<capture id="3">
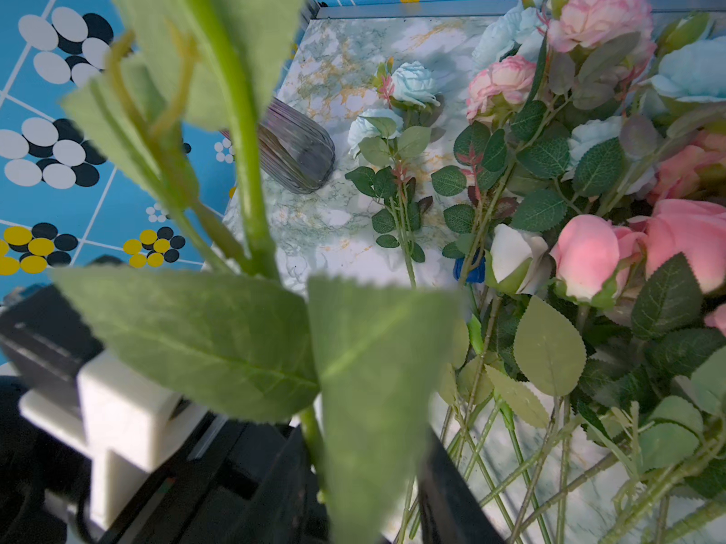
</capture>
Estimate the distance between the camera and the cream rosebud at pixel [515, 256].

About 0.265 m.

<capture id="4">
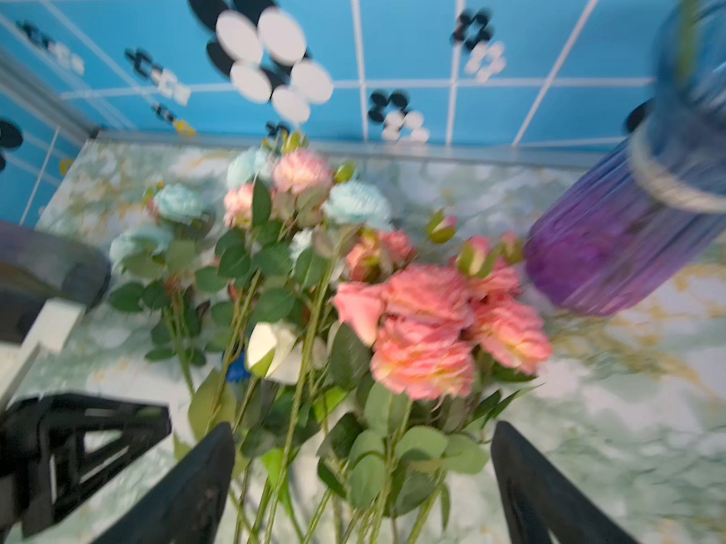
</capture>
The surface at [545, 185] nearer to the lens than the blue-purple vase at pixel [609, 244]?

No.

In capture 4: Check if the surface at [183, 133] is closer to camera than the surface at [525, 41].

No.

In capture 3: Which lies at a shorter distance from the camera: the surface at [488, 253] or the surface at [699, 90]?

The surface at [699, 90].

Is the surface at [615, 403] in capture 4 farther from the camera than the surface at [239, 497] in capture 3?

Yes.

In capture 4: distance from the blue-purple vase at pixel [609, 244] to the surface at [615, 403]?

About 0.157 m.

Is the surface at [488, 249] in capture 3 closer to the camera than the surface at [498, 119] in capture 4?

Yes.

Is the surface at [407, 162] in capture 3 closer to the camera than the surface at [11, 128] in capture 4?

Yes.

